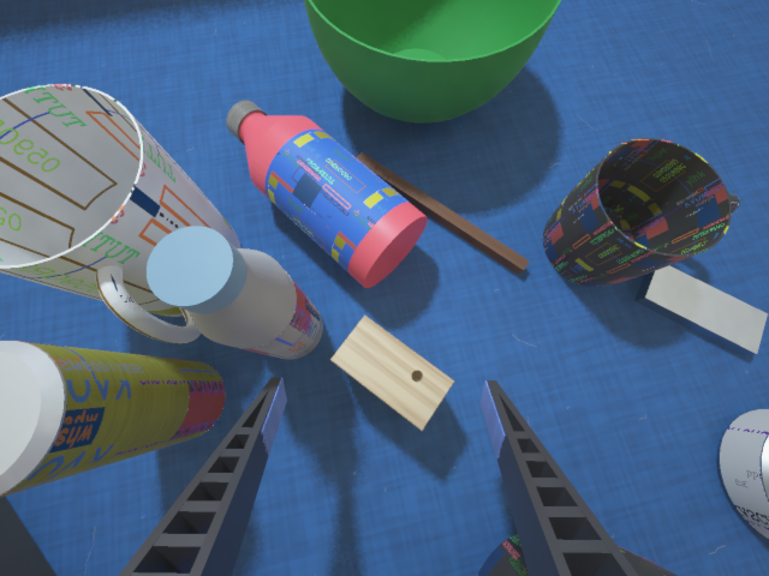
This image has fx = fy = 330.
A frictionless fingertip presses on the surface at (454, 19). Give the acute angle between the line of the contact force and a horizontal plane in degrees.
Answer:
43 degrees
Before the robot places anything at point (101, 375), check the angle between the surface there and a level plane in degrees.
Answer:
90 degrees
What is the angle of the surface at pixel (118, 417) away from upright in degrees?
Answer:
0 degrees
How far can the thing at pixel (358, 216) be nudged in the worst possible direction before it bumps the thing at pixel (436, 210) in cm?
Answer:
1.7 cm
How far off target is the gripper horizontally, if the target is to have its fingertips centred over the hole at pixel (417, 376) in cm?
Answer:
2.0 cm
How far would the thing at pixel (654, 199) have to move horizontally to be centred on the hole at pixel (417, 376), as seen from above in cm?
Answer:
18.4 cm
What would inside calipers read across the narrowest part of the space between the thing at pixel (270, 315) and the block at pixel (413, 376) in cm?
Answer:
2.4 cm
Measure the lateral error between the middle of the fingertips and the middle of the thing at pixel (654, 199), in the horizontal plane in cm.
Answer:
20.3 cm
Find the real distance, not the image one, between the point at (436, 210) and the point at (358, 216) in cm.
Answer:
8.6 cm
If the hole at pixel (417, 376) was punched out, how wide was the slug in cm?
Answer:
0.6 cm
